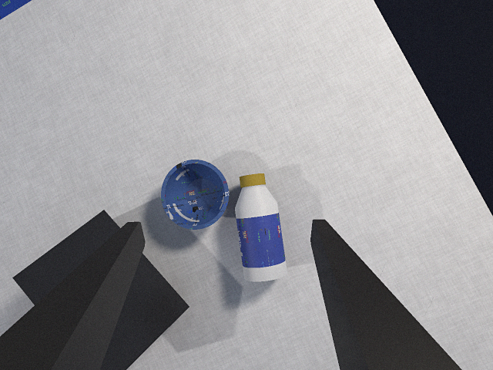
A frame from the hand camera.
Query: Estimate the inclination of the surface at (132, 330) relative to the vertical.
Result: around 64 degrees
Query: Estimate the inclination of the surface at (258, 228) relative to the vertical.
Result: around 86 degrees
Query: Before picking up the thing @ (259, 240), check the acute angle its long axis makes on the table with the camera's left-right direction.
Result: around 82 degrees
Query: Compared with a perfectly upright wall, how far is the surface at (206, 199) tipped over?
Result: around 90 degrees
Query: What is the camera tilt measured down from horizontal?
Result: around 82 degrees
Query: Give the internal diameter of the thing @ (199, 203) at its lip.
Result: around 7.3 cm
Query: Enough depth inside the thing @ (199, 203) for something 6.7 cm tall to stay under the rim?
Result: no
